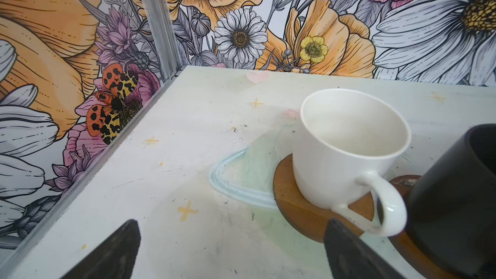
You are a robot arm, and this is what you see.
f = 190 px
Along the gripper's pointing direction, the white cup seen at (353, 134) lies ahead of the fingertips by 10.6 centimeters.
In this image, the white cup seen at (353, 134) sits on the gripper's right.
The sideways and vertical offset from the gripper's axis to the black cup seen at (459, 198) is 16.6 centimeters right and 2.2 centimeters down.
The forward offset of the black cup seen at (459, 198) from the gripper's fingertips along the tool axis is 3.9 centimeters.
